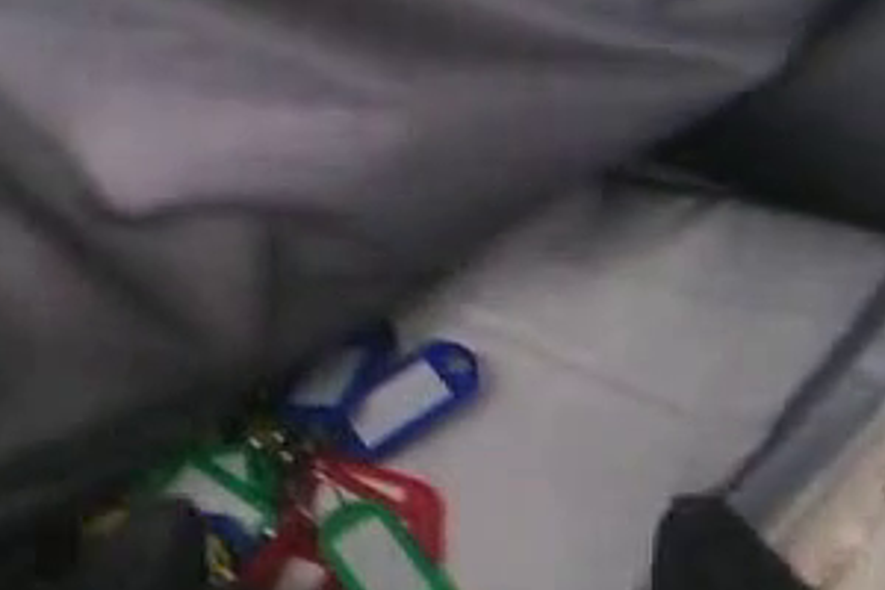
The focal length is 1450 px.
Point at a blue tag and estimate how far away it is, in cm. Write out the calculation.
Position in the image: (429, 384)
Edges: (340, 448), (470, 355)
Span in pixels = sqrt((470 - 340)^2 + (448 - 355)^2) = 160 px
Actual span: about 4.5 cm
Distance = focal length * actual span / span in pixels = 1450 * 4.5 / 160 = 40.8 cm
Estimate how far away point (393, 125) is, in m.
0.343
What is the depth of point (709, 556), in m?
0.103
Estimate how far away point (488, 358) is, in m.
0.406
